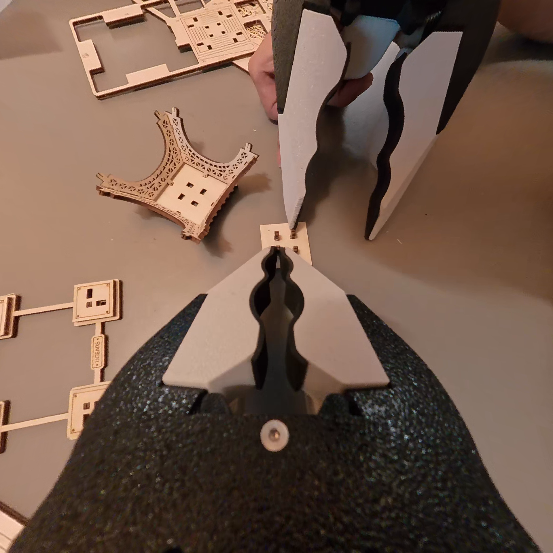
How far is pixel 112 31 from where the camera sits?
204 millimetres

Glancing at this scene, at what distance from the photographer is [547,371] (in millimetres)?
144

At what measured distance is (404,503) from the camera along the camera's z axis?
4.1cm

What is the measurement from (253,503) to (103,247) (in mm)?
167

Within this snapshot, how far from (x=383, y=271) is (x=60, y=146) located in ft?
0.82

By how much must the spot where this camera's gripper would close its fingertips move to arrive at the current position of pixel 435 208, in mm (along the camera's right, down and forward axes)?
(118, -36, 19)

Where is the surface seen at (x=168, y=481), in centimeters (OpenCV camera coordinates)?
(-2.0, 3.8, 4.3)

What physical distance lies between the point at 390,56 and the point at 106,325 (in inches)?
12.49

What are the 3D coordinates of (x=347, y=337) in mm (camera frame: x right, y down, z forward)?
(24, 21, 78)

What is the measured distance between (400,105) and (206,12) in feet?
0.70

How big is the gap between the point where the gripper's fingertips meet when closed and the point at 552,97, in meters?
0.29

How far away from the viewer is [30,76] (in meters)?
0.19

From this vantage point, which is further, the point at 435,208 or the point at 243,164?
the point at 435,208

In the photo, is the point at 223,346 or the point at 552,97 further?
the point at 552,97

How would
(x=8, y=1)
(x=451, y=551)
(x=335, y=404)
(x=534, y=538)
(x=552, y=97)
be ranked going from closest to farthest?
(x=451, y=551) < (x=335, y=404) < (x=534, y=538) < (x=8, y=1) < (x=552, y=97)

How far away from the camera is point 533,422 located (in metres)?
0.14

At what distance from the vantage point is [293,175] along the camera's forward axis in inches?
5.29

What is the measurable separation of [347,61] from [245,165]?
0.238ft

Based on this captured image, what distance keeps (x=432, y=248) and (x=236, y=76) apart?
8.31 inches

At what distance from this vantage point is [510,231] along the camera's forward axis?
16.9cm

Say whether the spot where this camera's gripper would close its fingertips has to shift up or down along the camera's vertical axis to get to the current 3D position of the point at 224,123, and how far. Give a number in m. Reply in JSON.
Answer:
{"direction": "up", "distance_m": 0.107}

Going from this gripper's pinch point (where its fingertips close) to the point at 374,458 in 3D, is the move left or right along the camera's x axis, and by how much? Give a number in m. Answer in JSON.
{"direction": "right", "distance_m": 0.020}

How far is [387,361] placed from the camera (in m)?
0.07

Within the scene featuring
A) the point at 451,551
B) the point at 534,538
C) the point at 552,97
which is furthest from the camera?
the point at 552,97

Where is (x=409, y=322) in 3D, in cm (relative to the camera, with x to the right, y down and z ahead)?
(8.5, 3.0, 14.9)

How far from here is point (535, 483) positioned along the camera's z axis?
128 millimetres

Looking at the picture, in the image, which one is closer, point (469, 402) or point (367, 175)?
point (469, 402)
